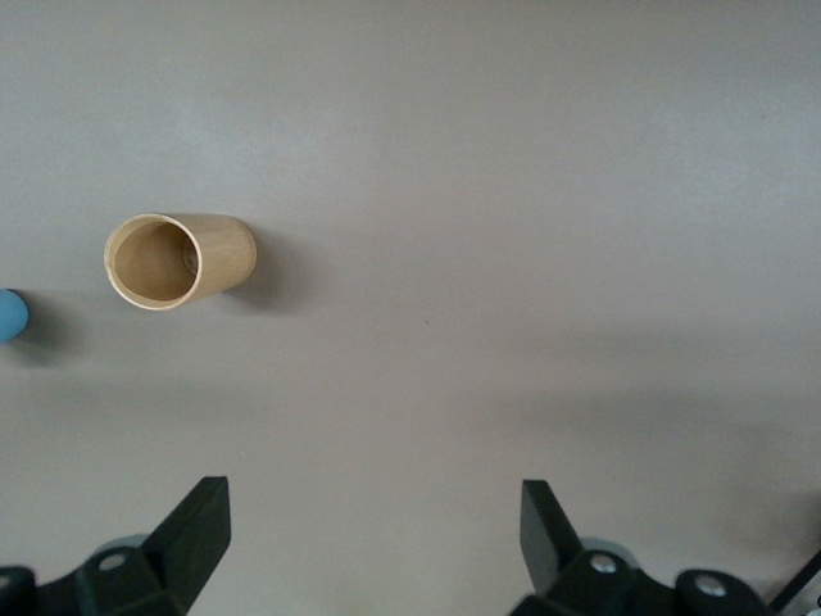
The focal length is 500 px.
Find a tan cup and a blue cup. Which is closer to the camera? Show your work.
Tan cup: pixel (167, 262), depth ≈ 45.9 cm
Blue cup: pixel (13, 307), depth ≈ 52.8 cm
Compare the depths: 45.9 < 52.8
Answer: tan cup
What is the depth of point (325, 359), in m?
0.543
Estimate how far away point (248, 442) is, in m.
0.566
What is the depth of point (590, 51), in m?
0.473
